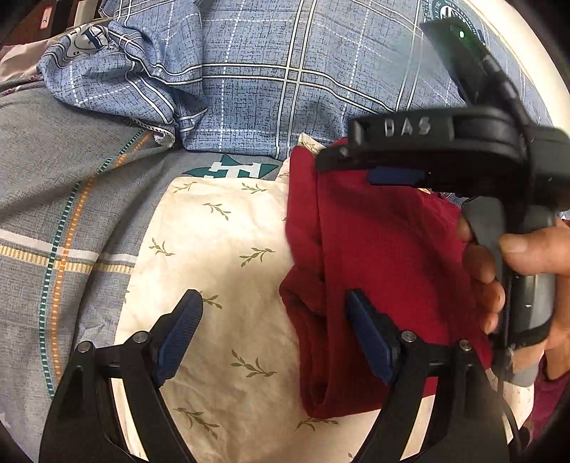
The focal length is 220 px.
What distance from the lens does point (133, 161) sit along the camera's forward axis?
166mm

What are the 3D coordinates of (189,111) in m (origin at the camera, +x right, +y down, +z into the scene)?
(-0.099, -0.141, 0.213)

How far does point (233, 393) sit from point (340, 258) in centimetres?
10.0

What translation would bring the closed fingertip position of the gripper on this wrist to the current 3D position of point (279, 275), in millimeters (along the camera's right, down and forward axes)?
(3, -7, 12)

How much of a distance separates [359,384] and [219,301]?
9.3 centimetres

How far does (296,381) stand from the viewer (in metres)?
0.101

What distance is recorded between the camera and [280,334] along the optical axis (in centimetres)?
11.8

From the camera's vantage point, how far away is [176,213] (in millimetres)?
165

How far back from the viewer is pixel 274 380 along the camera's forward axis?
0.328 ft

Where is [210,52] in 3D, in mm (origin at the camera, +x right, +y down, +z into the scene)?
(-74, -208, 181)

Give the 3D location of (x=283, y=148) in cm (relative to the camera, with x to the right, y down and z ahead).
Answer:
(1.1, -10.4, 25.6)

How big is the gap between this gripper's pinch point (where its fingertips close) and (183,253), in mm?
67

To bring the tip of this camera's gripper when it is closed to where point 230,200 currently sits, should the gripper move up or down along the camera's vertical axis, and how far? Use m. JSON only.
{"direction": "up", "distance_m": 0.062}

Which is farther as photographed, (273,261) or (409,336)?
(273,261)

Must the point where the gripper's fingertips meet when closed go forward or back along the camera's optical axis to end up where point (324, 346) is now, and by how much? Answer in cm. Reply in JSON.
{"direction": "back", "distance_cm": 2.3}

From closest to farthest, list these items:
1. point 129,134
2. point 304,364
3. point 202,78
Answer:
point 304,364, point 129,134, point 202,78

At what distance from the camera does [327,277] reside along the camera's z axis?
12.0cm

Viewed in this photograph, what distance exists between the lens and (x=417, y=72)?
0.593ft

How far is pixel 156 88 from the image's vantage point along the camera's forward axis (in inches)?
6.68

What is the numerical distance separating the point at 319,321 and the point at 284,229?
0.076 meters

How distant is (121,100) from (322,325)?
0.247 m

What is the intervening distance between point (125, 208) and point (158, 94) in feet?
0.410

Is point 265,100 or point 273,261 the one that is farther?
point 265,100

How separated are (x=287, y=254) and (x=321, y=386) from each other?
3.60 inches

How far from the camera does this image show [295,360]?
10.9 cm

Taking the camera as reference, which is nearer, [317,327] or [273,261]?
[317,327]

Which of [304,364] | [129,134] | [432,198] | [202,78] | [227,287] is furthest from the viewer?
[432,198]
